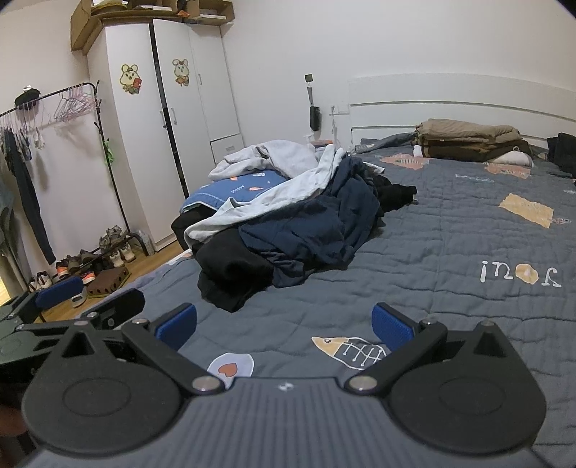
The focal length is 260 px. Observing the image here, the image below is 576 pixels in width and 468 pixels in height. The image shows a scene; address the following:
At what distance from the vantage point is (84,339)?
0.222 feet

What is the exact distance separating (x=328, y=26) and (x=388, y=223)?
1.70 metres

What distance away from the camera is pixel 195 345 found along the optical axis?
1.228 ft

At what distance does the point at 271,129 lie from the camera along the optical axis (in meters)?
2.15

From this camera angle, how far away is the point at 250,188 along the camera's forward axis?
988mm

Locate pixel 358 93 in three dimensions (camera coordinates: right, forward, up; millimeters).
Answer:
(496, 1556, 989)

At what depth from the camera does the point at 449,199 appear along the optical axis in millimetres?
714

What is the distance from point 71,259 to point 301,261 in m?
1.79

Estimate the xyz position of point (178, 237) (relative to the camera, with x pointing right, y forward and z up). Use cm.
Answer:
(-45.1, 106.7, 1.2)

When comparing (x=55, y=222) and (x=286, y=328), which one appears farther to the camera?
(x=55, y=222)

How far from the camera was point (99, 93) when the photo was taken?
1392 mm

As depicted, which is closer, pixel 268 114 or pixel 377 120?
pixel 377 120

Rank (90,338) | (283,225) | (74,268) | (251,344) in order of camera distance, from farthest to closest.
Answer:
1. (74,268)
2. (283,225)
3. (251,344)
4. (90,338)

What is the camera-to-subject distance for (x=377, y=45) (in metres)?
1.34

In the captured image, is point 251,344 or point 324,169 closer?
point 251,344

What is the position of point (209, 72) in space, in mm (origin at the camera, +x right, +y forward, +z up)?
(-654, 1905, 1445)

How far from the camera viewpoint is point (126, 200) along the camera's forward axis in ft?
5.75

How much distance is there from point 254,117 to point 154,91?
92.2 cm

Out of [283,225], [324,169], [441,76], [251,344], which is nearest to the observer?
[251,344]

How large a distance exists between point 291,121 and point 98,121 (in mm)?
1530

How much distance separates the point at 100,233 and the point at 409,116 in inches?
94.90

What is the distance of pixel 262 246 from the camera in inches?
19.68

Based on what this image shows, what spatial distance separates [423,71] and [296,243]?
5.090 ft
